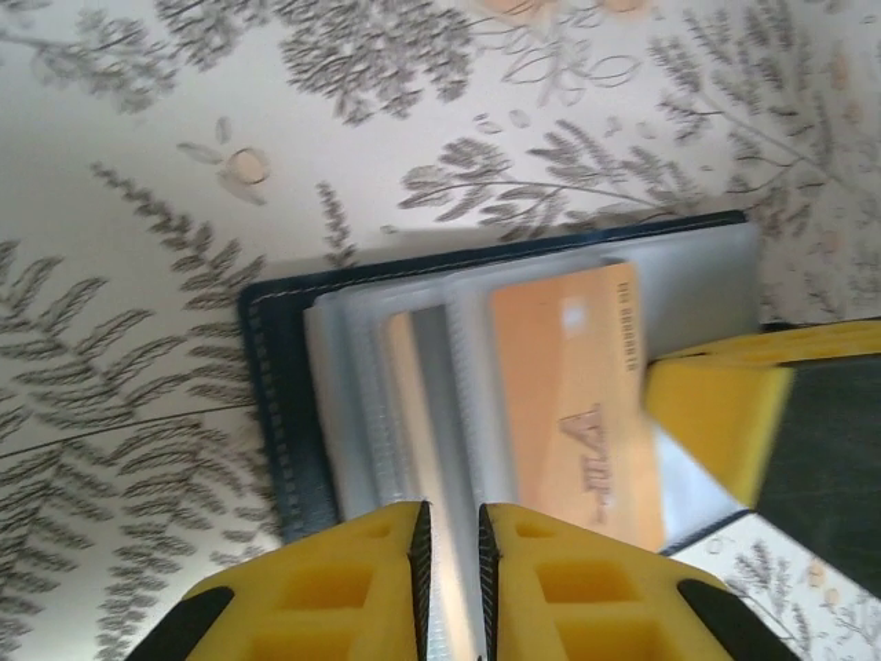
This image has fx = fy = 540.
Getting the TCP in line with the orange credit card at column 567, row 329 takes 3cm to the right and 1cm up.
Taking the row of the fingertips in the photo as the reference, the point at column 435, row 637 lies below it.
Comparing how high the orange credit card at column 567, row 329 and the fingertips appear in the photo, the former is higher.
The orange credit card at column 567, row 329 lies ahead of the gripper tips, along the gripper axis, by 5cm.
